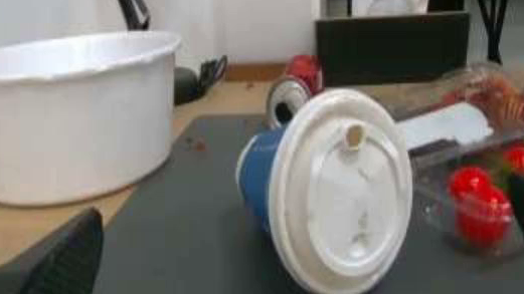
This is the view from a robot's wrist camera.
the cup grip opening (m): 0.086
